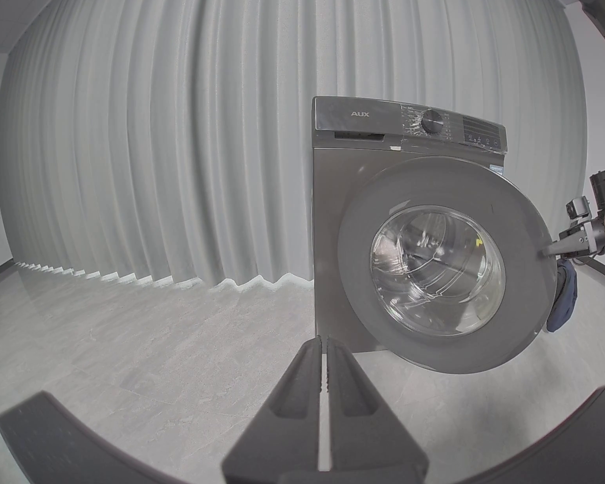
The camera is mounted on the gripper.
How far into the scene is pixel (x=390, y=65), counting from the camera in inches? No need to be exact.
30 inches
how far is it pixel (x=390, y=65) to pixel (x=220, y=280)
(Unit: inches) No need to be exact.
60 inches
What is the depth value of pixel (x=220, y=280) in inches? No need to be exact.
48 inches
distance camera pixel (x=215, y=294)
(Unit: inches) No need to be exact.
44 inches
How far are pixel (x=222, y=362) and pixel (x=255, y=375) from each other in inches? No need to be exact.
6 inches
